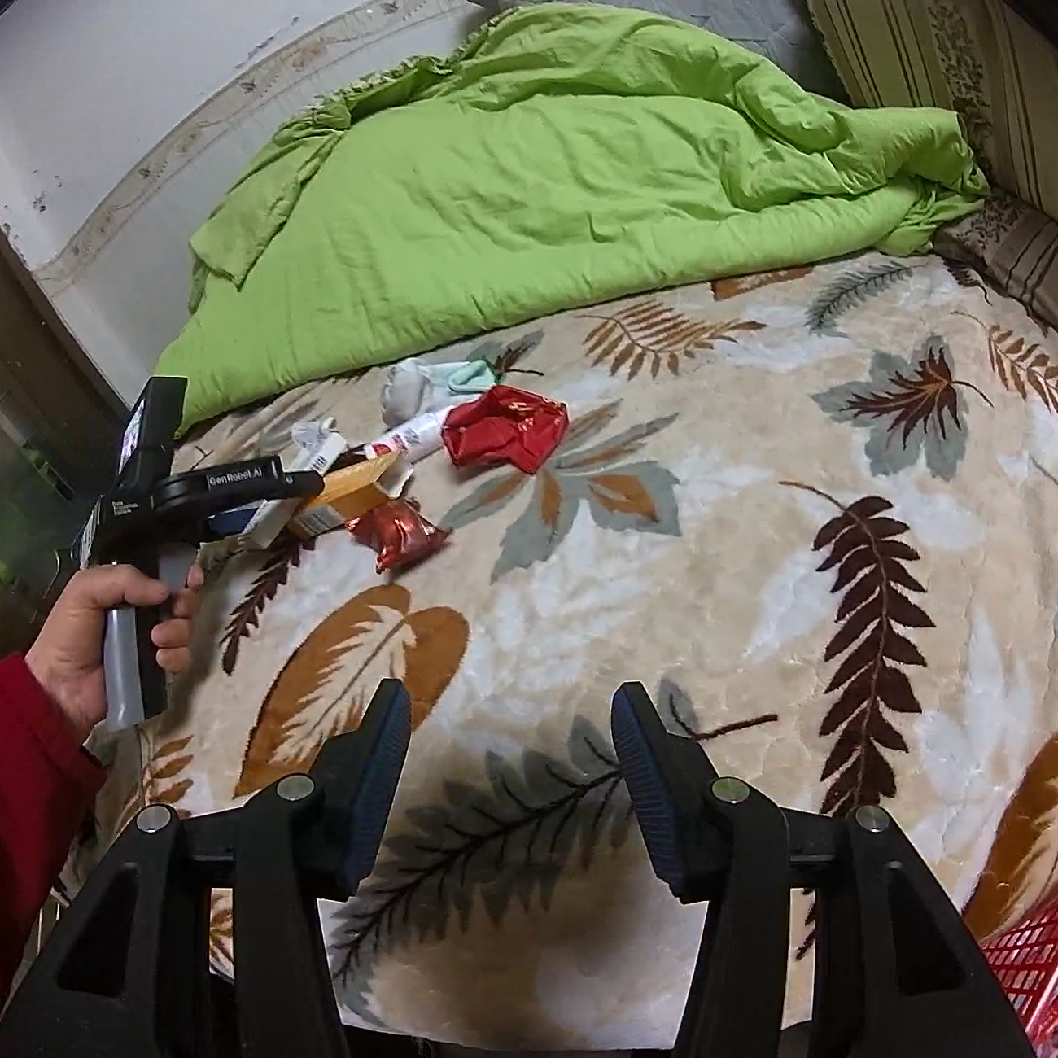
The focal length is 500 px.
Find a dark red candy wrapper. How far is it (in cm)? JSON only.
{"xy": [516, 427], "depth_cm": 33.1}
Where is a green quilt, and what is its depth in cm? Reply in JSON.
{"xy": [588, 152], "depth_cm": 44.7}
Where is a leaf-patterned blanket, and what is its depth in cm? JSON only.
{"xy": [854, 512], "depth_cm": 21.4}
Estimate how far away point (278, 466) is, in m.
0.289
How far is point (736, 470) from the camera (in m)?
0.262
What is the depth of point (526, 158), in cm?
45.9
